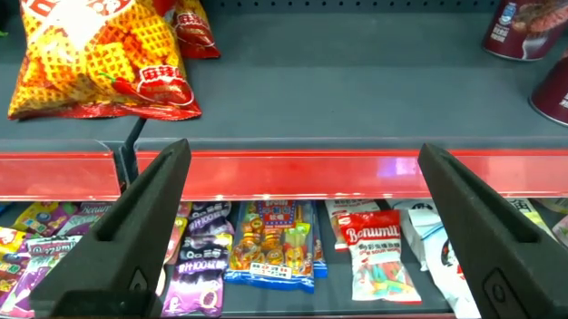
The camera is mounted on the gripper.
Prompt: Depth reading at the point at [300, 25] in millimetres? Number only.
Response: 418

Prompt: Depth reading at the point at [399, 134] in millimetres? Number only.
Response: 248

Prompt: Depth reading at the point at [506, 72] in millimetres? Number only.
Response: 327

